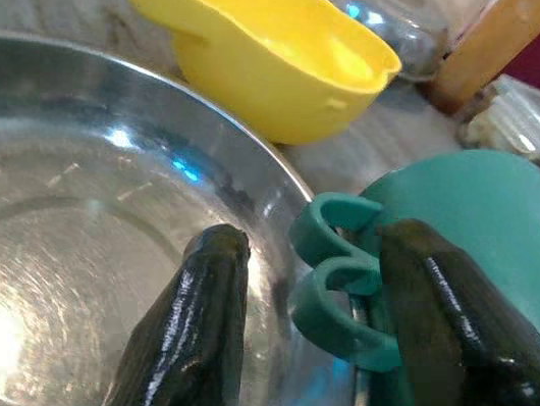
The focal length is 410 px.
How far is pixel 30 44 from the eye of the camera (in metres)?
0.13

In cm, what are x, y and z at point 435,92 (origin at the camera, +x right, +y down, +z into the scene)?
(16.4, -10.9, 40.6)

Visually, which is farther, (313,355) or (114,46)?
(114,46)

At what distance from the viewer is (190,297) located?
0.07 meters

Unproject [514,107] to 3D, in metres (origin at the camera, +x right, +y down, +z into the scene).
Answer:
(0.195, -0.076, 0.326)

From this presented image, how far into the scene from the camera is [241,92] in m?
0.17

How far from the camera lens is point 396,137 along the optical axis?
32.1cm

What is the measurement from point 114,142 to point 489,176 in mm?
135

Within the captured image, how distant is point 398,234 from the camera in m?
0.09

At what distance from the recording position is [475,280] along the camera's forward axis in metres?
0.07

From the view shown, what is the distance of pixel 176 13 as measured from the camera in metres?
0.15

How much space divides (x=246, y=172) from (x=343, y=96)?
5.0cm

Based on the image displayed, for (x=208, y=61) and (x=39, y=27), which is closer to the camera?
(x=208, y=61)

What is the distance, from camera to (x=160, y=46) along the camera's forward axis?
223 millimetres

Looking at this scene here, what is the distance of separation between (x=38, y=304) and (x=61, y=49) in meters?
0.08

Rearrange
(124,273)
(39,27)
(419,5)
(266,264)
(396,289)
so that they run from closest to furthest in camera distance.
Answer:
(396,289) < (124,273) < (266,264) < (39,27) < (419,5)

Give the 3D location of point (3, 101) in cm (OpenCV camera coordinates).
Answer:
(-8.2, -3.1, 12.5)

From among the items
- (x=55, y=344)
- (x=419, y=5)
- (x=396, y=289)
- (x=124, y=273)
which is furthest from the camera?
(x=419, y=5)

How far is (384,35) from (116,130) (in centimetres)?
25.4

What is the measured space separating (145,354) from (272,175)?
0.11m

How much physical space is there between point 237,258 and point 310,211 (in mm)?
46

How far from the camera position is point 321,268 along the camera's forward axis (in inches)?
4.20

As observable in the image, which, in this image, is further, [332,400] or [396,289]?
[332,400]
